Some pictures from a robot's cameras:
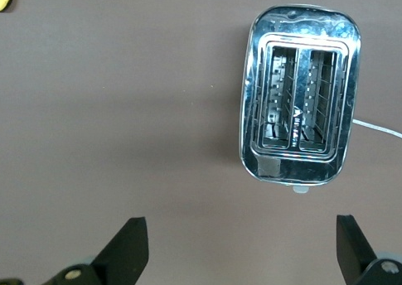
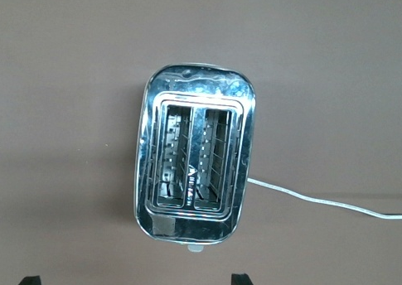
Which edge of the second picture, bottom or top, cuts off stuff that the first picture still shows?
bottom
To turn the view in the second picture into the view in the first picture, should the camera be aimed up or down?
down
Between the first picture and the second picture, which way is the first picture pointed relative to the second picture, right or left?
left
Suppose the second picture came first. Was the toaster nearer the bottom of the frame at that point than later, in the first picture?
yes
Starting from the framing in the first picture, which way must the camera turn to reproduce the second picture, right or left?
right
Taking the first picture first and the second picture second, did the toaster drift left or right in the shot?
left
